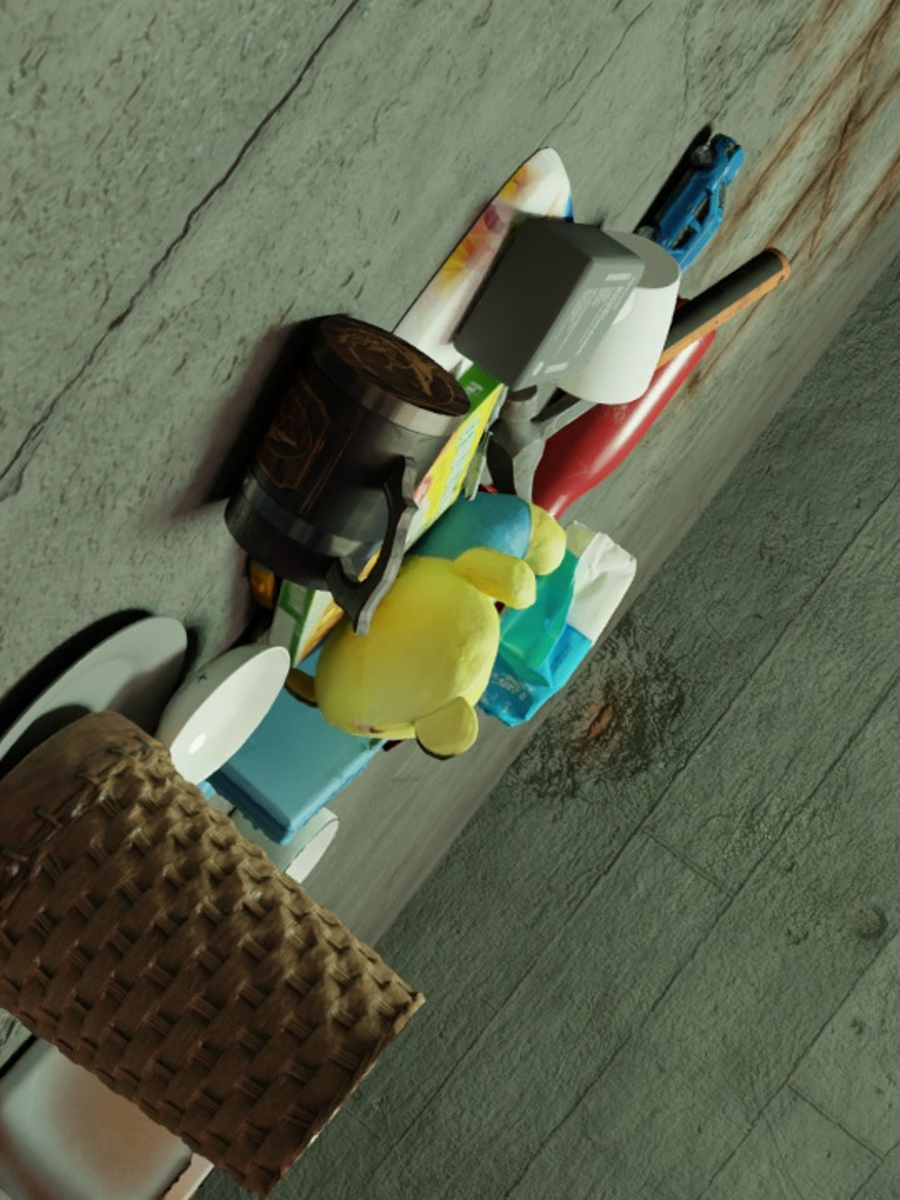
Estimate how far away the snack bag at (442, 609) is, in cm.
120.3
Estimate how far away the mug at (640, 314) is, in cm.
103.4
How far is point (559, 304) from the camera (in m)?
0.87
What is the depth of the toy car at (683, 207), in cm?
111.5
